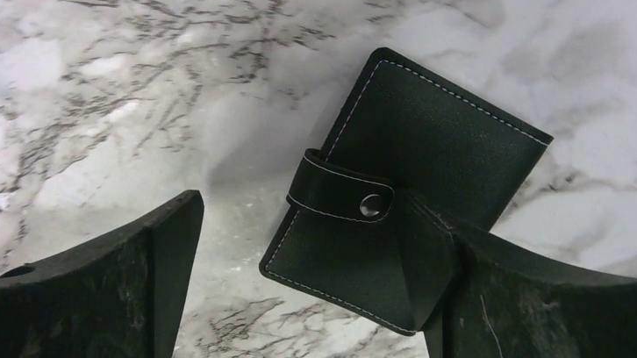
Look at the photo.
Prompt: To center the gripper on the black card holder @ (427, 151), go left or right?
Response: right

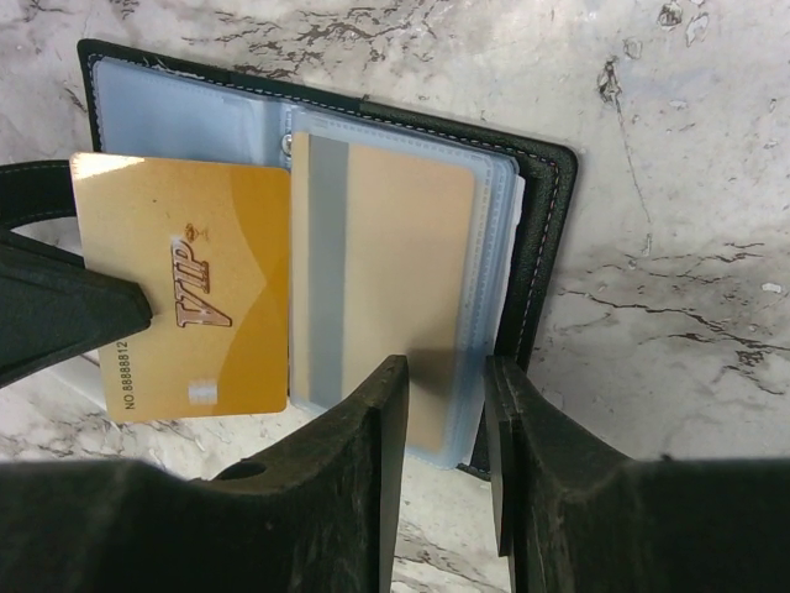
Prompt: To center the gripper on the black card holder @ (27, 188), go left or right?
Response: left

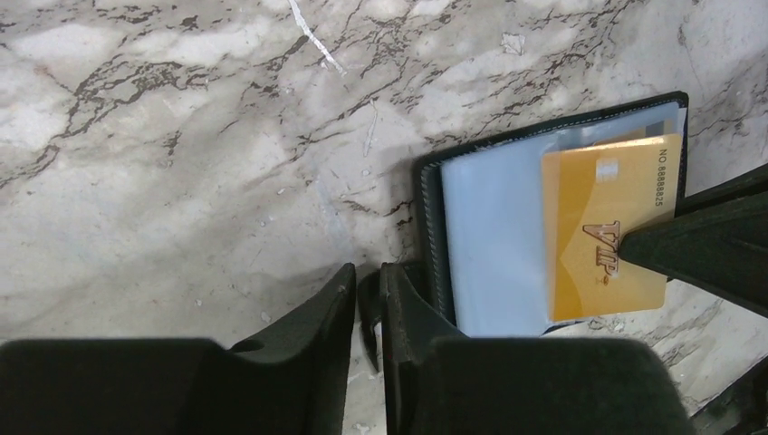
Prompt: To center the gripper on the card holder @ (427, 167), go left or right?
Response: right

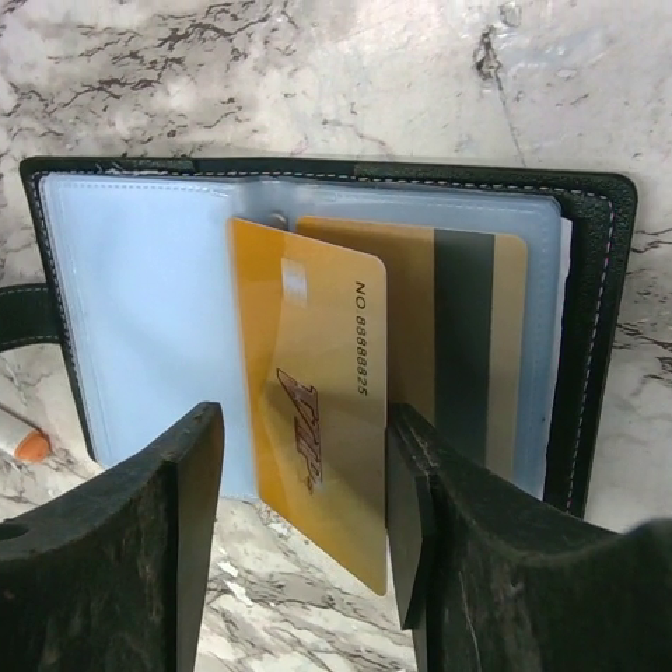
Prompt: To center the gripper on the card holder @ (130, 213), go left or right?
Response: left

